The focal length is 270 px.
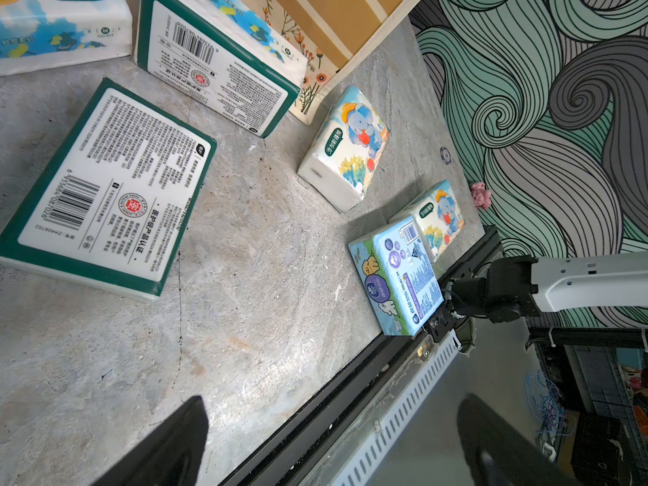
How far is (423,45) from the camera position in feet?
2.304

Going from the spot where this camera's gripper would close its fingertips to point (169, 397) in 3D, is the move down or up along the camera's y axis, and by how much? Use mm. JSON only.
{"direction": "down", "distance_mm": 75}

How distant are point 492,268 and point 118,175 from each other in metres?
0.492

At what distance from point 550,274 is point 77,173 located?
51.9 centimetres

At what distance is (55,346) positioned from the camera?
209mm

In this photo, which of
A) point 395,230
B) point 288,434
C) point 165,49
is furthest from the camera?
point 395,230

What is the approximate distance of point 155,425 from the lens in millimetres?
233

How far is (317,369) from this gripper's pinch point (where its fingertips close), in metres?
0.253

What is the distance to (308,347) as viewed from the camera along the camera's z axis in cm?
32.8

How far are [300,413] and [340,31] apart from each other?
0.404 m

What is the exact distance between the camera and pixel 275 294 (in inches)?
12.51

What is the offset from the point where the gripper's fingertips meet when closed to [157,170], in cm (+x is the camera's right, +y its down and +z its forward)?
(-13.2, -10.5, 12.3)

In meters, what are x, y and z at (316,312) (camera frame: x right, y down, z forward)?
(-0.009, 0.083, 0.345)

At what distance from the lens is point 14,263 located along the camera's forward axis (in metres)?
0.167

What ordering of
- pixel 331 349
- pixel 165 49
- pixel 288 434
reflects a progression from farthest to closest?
pixel 331 349
pixel 288 434
pixel 165 49

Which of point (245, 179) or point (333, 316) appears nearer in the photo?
point (245, 179)

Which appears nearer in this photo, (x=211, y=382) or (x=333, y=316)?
(x=211, y=382)

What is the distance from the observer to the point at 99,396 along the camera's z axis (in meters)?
0.217

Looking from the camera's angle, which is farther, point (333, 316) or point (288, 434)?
point (333, 316)

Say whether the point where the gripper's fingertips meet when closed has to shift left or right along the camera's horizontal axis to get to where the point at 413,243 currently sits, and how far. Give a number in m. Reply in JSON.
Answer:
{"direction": "right", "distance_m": 0.128}

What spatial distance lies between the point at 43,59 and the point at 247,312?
0.256 metres

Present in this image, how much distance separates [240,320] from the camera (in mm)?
290

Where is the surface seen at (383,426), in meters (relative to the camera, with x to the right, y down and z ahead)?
(0.081, 0.234, 0.364)

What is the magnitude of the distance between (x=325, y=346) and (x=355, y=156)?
0.755ft

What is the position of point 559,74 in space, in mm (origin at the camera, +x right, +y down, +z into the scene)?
(483, -324, 548)

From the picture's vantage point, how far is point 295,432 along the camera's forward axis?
30.1cm

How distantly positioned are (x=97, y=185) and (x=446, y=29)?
2.578 ft
